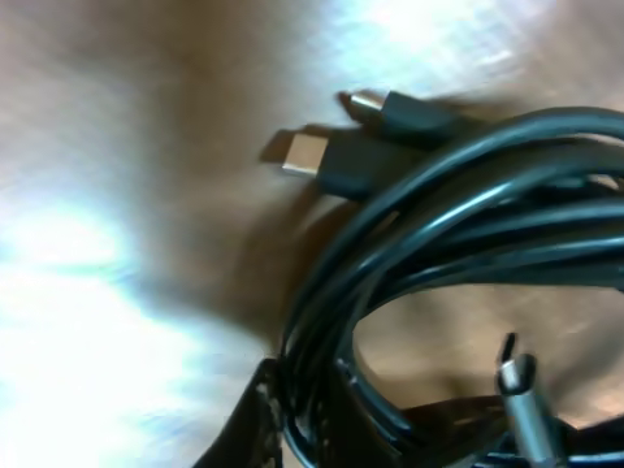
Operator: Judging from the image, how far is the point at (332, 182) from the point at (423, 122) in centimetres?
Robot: 2.1 cm.
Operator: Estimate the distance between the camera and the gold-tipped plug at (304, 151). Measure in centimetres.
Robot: 8.2 cm.
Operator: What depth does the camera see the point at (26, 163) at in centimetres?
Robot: 7.8 cm.
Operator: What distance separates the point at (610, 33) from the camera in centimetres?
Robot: 8.5 cm.
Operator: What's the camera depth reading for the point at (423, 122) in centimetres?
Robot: 8.1 cm.
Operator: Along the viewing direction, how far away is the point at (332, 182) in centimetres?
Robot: 8.2 cm.
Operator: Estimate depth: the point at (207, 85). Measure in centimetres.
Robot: 7.8 cm.
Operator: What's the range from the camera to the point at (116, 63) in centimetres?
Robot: 7.4 cm.
